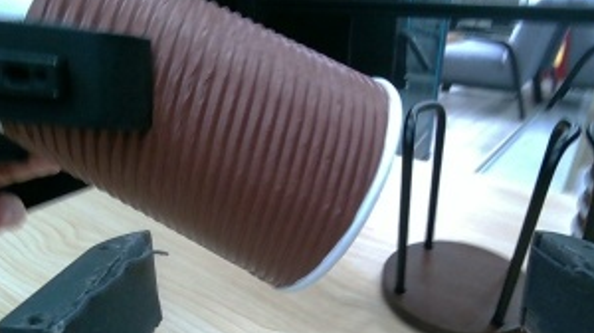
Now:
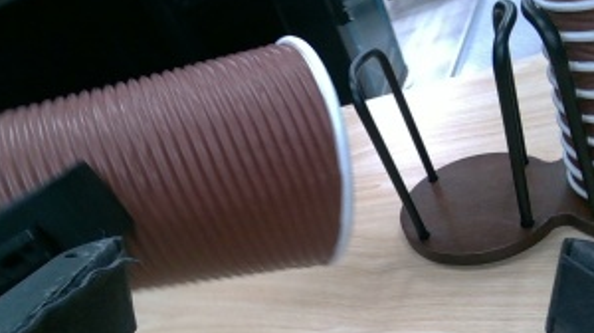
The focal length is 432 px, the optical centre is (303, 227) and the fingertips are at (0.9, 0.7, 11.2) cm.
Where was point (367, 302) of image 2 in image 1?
[320, 323]
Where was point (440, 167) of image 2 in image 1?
[439, 240]
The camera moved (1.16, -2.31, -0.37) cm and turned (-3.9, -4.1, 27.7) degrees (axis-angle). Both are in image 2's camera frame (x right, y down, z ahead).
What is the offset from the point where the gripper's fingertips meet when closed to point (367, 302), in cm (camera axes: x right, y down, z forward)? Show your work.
In image 1: (320, 323)
Lens distortion: small
With the camera's turn undone = (320, 323) rotated by (3.9, 4.1, -27.7) degrees = (385, 268)
Disparity in y = 268 - 302 = -34 px
Pixels from centre = 268 - 227 = 41 px
Depth = (focal length * move down - pixels from centre * move ahead) / disparity = (432 * (-2.31) - 41 * (-0.37)) / (-34) = (-997.92 - (-15.17)) / (-34) = -982.75 / (-34) = 28.9 cm
Right of the camera = (x - centre x) * depth / focal length = (367 - 303) * 28.9 / 432 = 4.3 cm
Down from the camera = (y - centre y) * depth / focal length = (302 - 227) * 28.9 / 432 = 5.0 cm
Offset = (right, down, depth) - fingertips = (4.3, 5.0, 28.9) - (0.9, 0.7, 11.2) = (3.4, 4.3, 17.7) cm
Between the fingers? no
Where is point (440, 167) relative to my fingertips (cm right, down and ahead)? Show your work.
In image 1: (439, 240)
Lens distortion: small
With the camera's turn undone = (439, 240) rotated by (3.9, 4.1, -27.7) degrees = (456, 137)
Disparity in y = 137 - 167 = -30 px
Pixels from centre = 137 - 227 = -90 px
Depth = (focal length * move down - pixels from centre * move ahead) / disparity = (432 * (-2.31) - (-90) * (-0.37)) / (-30) = (-997.92 - 33.3) / (-30) = -1031.22 / (-30) = 34.4 cm
Right of the camera = (x - centre x) * depth / focal length = (440 - 303) * 34.4 / 432 = 10.9 cm
Down from the camera = (y - centre y) * depth / focal length = (167 - 227) * 34.4 / 432 = -4.8 cm
Offset = (right, down, depth) - fingertips = (10.9, -4.8, 34.4) - (0.9, 0.7, 11.2) = (10.0, -5.5, 23.2) cm
Between the fingers? no
